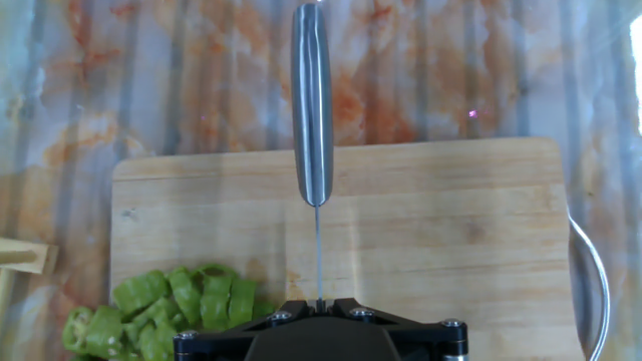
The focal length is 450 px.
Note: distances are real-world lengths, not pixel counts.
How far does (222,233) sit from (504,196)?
211 millimetres

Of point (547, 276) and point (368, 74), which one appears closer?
point (547, 276)

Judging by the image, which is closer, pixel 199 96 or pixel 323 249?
pixel 323 249

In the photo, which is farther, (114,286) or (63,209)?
(63,209)

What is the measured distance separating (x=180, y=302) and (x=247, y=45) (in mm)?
210

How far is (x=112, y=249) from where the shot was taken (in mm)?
335

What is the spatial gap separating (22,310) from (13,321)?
0.034 feet

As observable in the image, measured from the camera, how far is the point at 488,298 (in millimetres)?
327

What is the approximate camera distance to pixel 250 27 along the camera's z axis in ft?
1.248

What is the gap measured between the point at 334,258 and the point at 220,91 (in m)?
0.165

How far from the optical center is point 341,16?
15.00 inches

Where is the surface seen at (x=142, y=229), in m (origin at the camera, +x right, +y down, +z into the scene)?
(-0.135, 0.031, 0.337)

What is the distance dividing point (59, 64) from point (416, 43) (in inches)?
11.68

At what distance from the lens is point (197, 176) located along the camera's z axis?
0.343m

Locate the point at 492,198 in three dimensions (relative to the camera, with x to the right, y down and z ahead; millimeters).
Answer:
(124, 8, 338)

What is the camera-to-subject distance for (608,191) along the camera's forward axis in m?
0.356

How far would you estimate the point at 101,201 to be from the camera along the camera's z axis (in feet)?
1.174

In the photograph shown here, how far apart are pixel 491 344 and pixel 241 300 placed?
0.178 metres

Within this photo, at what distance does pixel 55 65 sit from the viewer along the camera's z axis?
377 mm

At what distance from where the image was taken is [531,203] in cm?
33.8

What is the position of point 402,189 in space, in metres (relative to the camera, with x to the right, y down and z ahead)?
(0.058, 0.002, 0.340)
